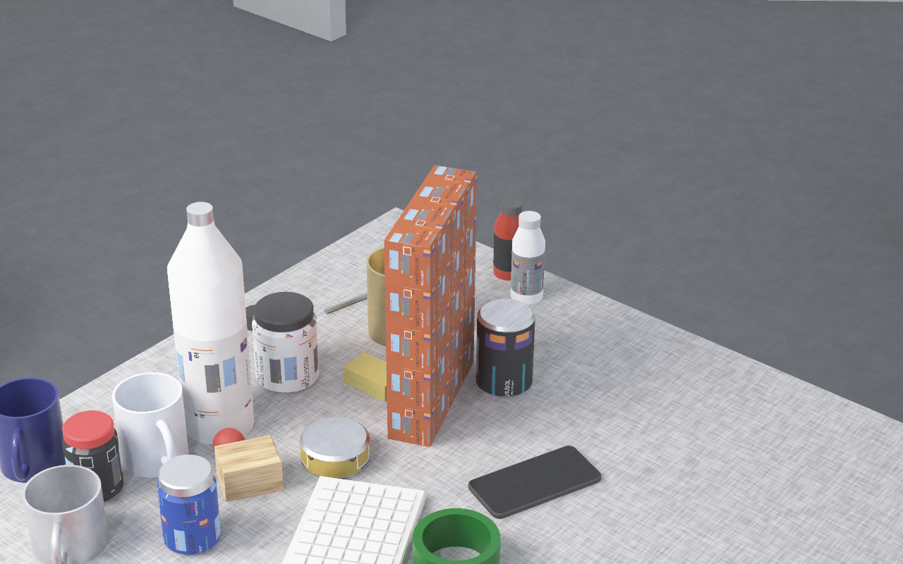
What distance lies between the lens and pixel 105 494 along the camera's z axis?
1.837 metres

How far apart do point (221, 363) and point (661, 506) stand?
549 millimetres

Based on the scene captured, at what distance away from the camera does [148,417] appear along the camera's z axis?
6.037 ft

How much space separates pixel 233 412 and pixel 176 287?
0.186 metres

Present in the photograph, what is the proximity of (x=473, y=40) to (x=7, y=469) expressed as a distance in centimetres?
325.8

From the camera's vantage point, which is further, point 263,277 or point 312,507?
point 263,277

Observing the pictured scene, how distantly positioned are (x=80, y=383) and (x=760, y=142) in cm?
201.4

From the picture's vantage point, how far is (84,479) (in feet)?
5.864

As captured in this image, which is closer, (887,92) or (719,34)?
(887,92)

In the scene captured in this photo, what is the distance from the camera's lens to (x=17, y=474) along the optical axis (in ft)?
5.985

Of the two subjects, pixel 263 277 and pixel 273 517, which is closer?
pixel 273 517

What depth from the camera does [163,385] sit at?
75.16 inches

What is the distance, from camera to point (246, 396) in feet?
6.348

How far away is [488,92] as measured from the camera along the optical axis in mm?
4605

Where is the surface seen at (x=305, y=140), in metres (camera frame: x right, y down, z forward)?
(-0.403, -0.391, 4.338)

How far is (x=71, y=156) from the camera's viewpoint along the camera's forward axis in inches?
167.37

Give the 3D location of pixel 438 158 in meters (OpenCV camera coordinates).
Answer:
(-0.035, -0.333, 4.253)
